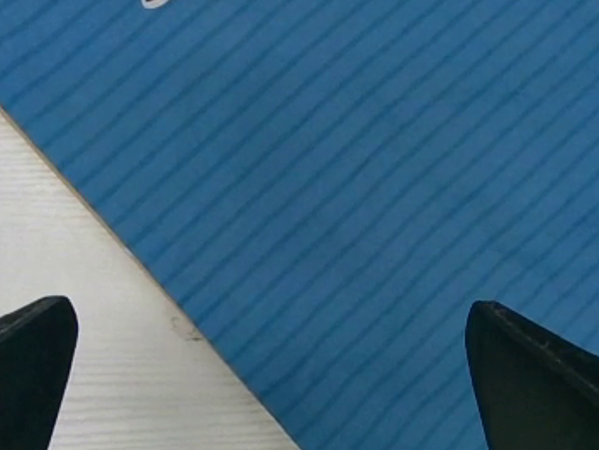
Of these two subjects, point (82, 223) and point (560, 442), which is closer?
point (560, 442)

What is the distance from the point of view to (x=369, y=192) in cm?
31.3

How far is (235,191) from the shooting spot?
305 millimetres

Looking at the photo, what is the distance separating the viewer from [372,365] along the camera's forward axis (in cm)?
31.0

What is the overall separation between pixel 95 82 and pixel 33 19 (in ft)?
0.13

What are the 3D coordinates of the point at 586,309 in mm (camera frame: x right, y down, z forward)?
(141, 42, 324)

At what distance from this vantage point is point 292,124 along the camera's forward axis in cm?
31.0

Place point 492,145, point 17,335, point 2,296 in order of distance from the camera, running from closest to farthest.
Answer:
1. point 17,335
2. point 2,296
3. point 492,145

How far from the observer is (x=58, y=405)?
0.14m

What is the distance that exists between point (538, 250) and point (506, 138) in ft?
0.19

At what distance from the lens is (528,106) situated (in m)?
0.33

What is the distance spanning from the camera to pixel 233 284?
303mm

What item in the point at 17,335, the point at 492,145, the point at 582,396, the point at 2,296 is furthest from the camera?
the point at 492,145

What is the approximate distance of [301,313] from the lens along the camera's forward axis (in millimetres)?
306

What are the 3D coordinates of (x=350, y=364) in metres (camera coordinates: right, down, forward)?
(0.024, 0.065, 0.308)

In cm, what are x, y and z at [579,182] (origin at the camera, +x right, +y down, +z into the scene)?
(13.8, -2.1, 32.6)

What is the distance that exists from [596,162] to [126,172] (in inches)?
8.92

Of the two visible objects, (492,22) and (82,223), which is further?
(492,22)

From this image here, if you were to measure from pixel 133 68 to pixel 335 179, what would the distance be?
0.10 m

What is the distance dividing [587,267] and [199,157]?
0.20 m

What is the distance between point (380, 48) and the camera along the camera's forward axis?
0.32m

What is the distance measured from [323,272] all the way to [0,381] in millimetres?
206

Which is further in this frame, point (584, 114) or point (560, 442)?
point (584, 114)
